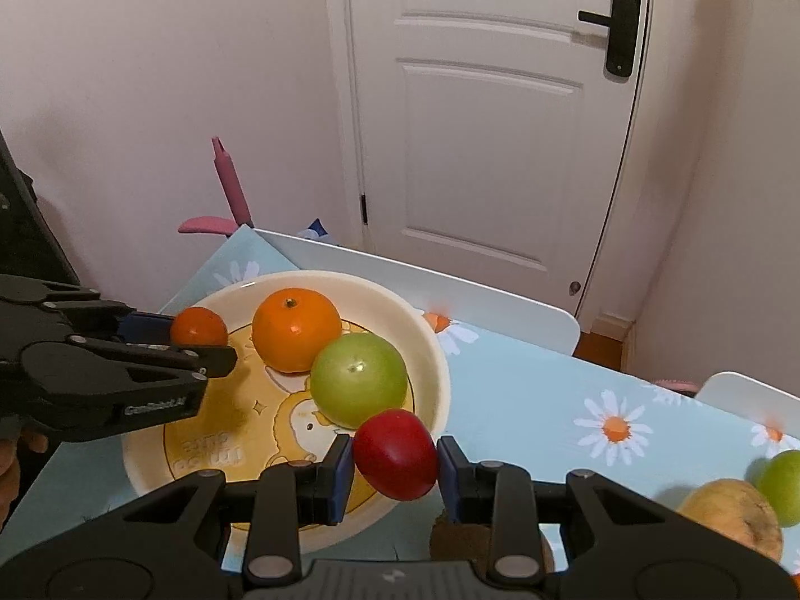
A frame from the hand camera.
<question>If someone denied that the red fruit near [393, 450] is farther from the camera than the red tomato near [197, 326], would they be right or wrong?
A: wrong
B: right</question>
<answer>B: right</answer>
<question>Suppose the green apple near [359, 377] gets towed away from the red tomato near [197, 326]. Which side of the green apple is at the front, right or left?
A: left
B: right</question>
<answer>B: right</answer>
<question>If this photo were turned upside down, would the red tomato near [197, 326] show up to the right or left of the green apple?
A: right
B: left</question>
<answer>A: right</answer>
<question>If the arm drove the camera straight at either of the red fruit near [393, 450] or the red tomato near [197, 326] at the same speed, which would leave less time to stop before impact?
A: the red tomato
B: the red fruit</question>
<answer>B: the red fruit</answer>
